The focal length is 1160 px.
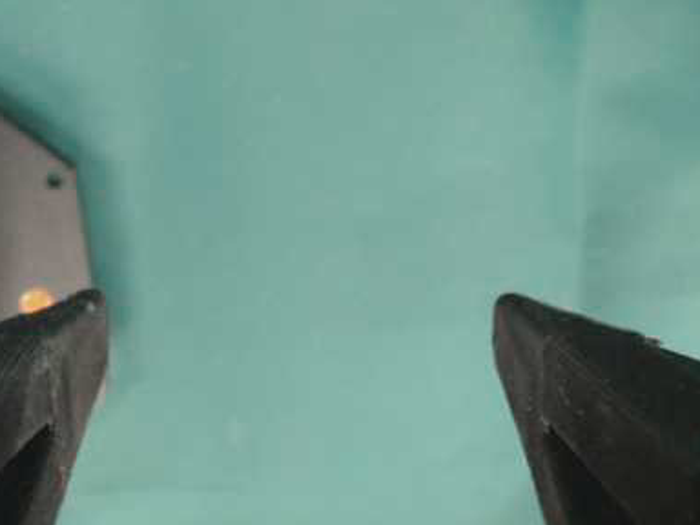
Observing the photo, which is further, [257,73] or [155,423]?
[155,423]

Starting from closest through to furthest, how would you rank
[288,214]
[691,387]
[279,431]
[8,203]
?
1. [691,387]
2. [8,203]
3. [288,214]
4. [279,431]

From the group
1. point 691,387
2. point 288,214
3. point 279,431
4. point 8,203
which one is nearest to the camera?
point 691,387

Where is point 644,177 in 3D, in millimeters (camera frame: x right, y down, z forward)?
(110, -32, 439)

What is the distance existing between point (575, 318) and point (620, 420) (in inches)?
1.21

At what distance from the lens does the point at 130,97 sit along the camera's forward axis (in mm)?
407

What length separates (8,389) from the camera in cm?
12.4

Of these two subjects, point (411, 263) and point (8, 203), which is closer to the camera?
point (8, 203)

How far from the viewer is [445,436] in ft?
1.56

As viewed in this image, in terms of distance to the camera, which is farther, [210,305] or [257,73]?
[210,305]

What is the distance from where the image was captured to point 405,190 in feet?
1.42

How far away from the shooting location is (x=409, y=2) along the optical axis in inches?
15.90

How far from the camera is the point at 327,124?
0.42 m

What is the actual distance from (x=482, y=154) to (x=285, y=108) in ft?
0.24

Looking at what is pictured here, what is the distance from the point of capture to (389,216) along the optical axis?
43.5cm

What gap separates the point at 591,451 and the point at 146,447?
1.177 ft

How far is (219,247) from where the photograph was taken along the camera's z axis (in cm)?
43.3

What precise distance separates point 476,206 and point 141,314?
0.438ft

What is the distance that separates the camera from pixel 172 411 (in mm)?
459

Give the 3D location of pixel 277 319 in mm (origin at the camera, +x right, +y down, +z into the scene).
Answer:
(-28, 22, 448)

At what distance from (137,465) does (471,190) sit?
17.4 cm

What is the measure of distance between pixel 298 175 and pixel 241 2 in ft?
0.22

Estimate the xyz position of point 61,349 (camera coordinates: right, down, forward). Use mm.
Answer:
(-36, 11, 142)
